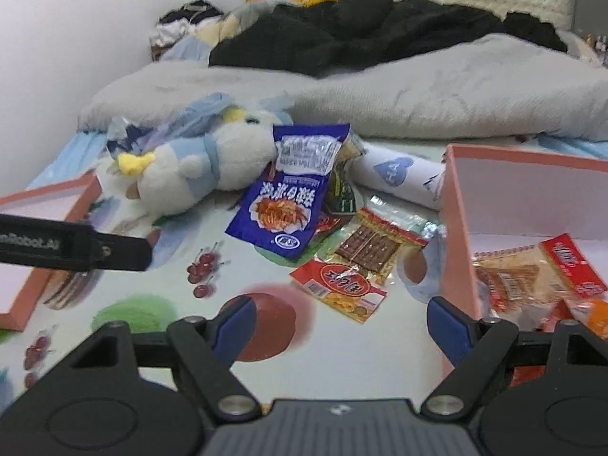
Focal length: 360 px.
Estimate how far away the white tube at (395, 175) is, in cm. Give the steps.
True size ≈ 5.6 cm
Edge pixels: (390, 195), (402, 153)
Apparent size = √((402 − 390)² + (195 − 153)²) = 44 px
Distance = focal length × true size ÷ apparent size = 360 × 5.6 ÷ 44 = 45.8 cm
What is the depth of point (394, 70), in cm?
64.9
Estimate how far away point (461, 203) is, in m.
0.27
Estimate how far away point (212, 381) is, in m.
0.06
